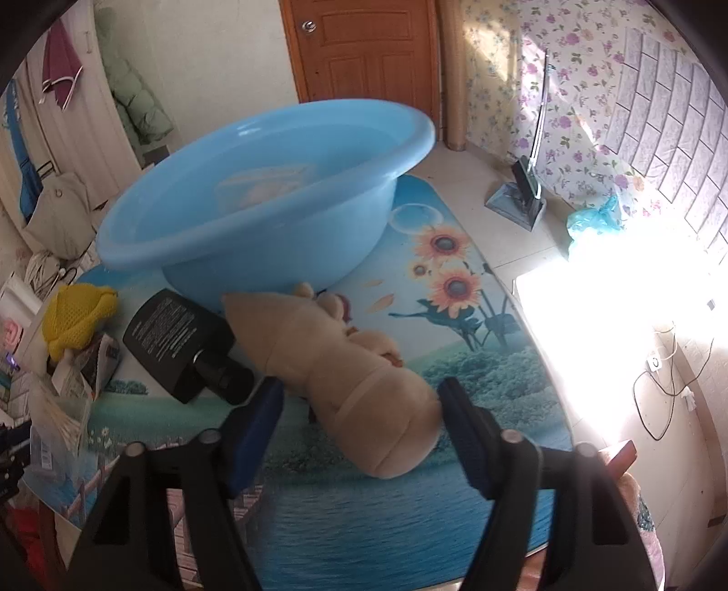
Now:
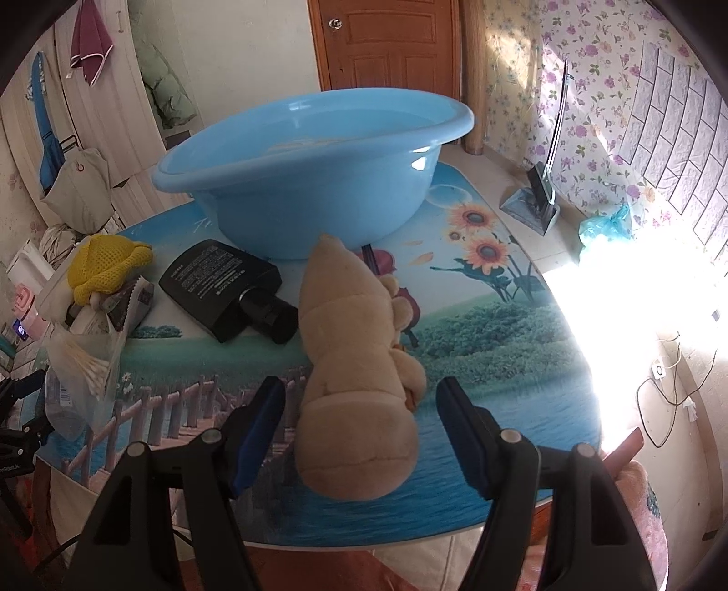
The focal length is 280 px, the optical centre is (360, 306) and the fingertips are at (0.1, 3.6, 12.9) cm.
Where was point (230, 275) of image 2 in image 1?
[183, 335]
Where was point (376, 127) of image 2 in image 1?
[337, 149]
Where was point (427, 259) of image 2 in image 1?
[386, 304]
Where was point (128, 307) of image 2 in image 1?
[98, 365]
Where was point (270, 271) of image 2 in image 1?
[221, 329]
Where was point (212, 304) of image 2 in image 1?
[169, 367]
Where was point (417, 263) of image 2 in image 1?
[375, 310]
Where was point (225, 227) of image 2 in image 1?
[174, 283]
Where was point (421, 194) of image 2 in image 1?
[381, 222]
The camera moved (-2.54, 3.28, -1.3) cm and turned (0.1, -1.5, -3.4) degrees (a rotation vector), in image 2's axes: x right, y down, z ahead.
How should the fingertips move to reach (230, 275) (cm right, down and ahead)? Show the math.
Match in image 1: (183, 335)
Lens distortion: too large to triangulate
Depth by eye ≈ 16.4 cm
Right of the camera ≈ -8.3 cm
Down from the camera ≈ -2.0 cm
From the fingertips = (right, down, depth) - fingertips = (-8.3, -2.0, 16.4) - (0.1, 3.6, 12.9) = (-8.4, -5.6, 3.5) cm
Would the fingertips close on that exact spot? no
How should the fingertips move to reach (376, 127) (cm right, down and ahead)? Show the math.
Match in image 1: (337, 149)
Lens distortion: too large to triangulate
Depth by eye ≈ 25.3 cm
Right of the camera ≈ 1.7 cm
Down from the camera ≈ -19.0 cm
From the fingertips = (right, down, depth) - fingertips = (1.7, -19.0, 25.3) - (0.1, 3.6, 12.9) = (1.6, -22.6, 12.4) cm
Would the fingertips close on that exact spot? no
